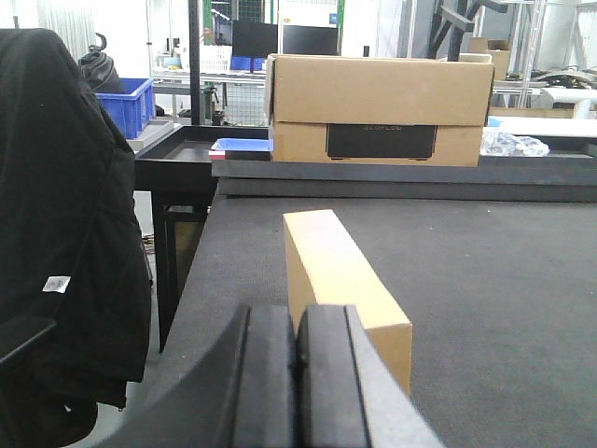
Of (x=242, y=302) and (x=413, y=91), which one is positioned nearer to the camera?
(x=242, y=302)

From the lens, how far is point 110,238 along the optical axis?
885 mm

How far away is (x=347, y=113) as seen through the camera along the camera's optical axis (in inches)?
38.94

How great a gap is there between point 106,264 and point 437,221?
0.644m

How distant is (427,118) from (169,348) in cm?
74.9

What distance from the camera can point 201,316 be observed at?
0.564 metres

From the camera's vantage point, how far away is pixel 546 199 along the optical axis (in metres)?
1.044

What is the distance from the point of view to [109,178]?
0.889 meters

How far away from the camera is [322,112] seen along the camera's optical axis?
3.227ft

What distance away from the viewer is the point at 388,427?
69 mm

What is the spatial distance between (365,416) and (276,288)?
0.565 meters

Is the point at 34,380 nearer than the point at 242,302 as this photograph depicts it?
No

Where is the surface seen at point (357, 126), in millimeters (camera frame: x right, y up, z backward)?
(149, 170, -1004)

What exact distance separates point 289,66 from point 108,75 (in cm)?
108.2

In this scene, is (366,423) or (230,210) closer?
(366,423)

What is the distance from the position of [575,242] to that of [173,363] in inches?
28.30

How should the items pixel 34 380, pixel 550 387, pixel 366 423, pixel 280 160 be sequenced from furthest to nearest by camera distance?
pixel 280 160
pixel 34 380
pixel 550 387
pixel 366 423

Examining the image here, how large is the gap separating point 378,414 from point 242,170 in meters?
0.934

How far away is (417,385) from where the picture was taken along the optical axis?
1.472 ft

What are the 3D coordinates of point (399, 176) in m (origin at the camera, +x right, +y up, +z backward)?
(0.243, 0.060, -1.015)

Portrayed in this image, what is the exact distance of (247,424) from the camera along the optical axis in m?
0.069

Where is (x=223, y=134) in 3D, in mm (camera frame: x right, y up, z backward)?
(-287, 301, -1992)

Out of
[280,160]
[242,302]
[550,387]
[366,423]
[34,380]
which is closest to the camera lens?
[366,423]
